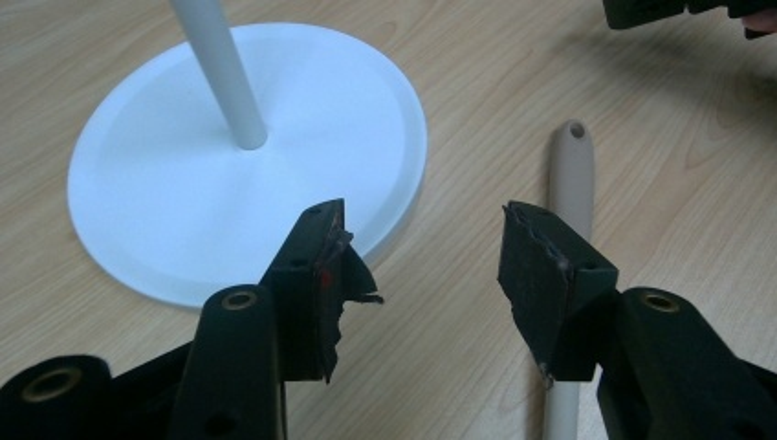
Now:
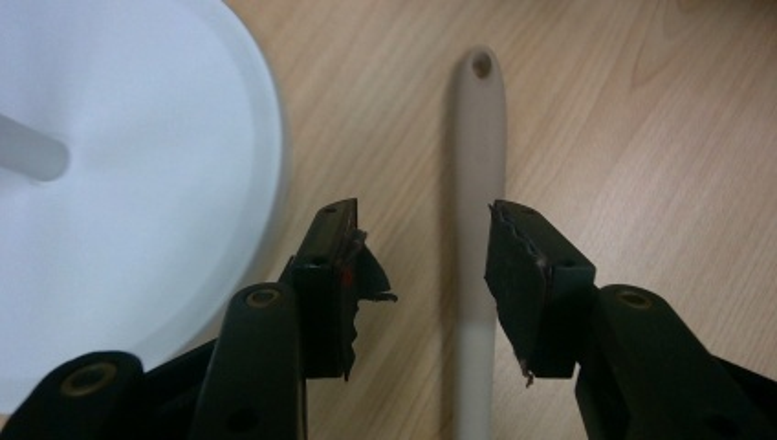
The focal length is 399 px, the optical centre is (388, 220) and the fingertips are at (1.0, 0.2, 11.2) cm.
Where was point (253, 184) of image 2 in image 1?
[399, 182]
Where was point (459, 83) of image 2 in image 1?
[559, 140]
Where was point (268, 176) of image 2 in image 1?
[413, 178]
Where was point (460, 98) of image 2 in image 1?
[561, 148]
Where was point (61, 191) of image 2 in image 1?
[253, 159]
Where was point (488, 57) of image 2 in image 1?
[581, 127]
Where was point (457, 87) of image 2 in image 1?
[557, 141]
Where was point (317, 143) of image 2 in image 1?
[446, 164]
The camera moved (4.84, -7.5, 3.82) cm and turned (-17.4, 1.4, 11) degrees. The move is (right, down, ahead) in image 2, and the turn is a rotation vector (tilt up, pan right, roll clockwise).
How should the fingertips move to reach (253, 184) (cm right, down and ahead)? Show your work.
Same point in image 1: (399, 182)
Lens distortion: small
Corrected for the turn = (399, 182) rotated by (17.4, -1.4, -11) degrees = (369, 52)
Shift in y = 52 - 184 = -132 px
Pixels from centre = 52 - 220 = -168 px
Depth = (focal length * move down - pixels from centre * move ahead) / shift = (399 * (-7.5) - (-168) * 3.82) / (-132) = (-2992.5 - (-641.76)) / (-132) = -2350.74 / (-132) = 17.8 cm
Right of the camera = (x - centre x) * depth / focal length = (253 - 388) * 17.8 / 399 = -6.0 cm
Down from the camera = (y - centre y) * depth / focal length = (184 - 220) * 17.8 / 399 = -1.6 cm
Offset = (right, down, depth) - fingertips = (-6.0, -1.6, 17.8) - (1.0, 0.2, 11.2) = (-7.0, -1.8, 6.6) cm
Between the fingers? no
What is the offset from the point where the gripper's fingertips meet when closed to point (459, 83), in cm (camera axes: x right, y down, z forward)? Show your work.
Same point in image 1: (559, 140)
Lens distortion: small
Corrected for the turn = (559, 140) rotated by (17.4, -1.4, -11) degrees = (536, -33)
Shift in y = -33 - 83 = -116 px
Pixels from centre = -33 - 220 = -253 px
Depth = (focal length * move down - pixels from centre * move ahead) / shift = (399 * (-7.5) - (-253) * 3.82) / (-116) = (-2992.5 - (-966.46)) / (-116) = -2026.04 / (-116) = 17.5 cm
Right of the camera = (x - centre x) * depth / focal length = (459 - 388) * 17.5 / 399 = 3.1 cm
Down from the camera = (y - centre y) * depth / focal length = (83 - 220) * 17.5 / 399 = -6.0 cm
Offset = (right, down, depth) - fingertips = (3.1, -6.0, 17.5) - (1.0, 0.2, 11.2) = (2.1, -6.2, 6.3) cm
Between the fingers? no
